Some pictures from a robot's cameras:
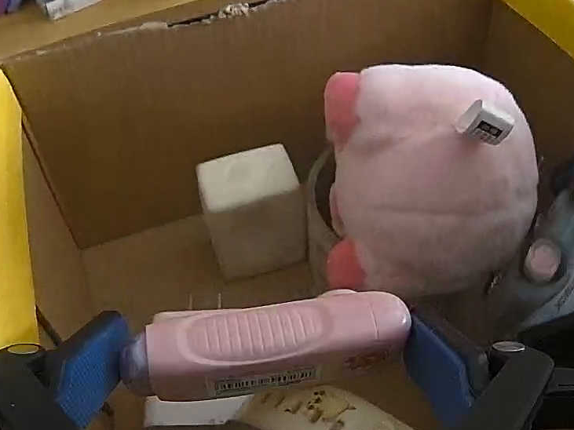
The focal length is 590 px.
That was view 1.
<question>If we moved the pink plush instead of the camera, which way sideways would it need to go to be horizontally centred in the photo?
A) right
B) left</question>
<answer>B</answer>
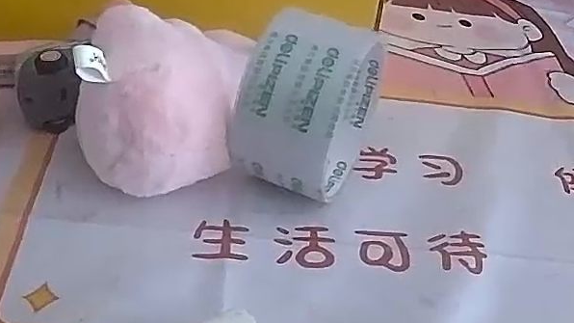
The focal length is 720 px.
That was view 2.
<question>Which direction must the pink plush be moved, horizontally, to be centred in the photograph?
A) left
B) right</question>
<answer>B</answer>
